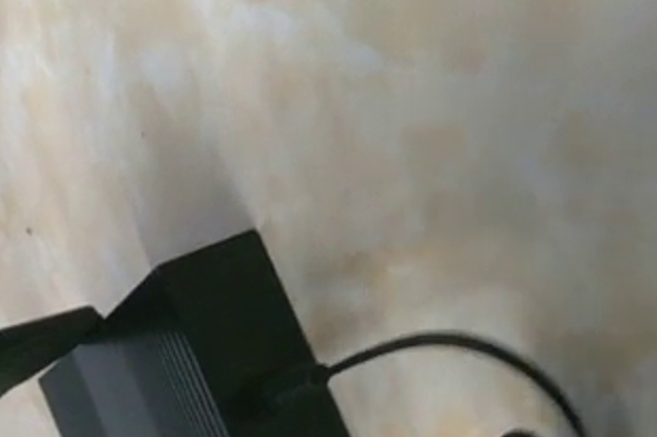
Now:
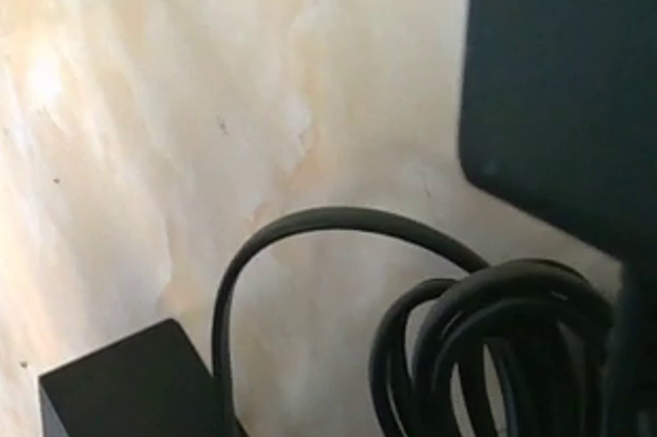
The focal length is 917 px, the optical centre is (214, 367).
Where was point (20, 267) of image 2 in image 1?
[57, 159]
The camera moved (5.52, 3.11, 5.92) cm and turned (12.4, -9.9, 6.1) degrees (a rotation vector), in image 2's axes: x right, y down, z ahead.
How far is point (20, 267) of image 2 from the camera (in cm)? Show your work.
In image 1: (57, 159)
Lens distortion: small
With the camera's turn undone = (57, 159) rotated by (-12.4, 9.9, -6.1) degrees = (209, 371)
Parallax in x = 209 - 20 = 189 px
Pixels from centre = 209 - 214 = -5 px
Depth = (focal length * move right - pixels from centre * move ahead) / parallax = (917 * 5.52 - (-5) * 5.92) / 189 = (5061.84 - (-29.6)) / 189 = 5091.44 / 189 = 26.9 cm
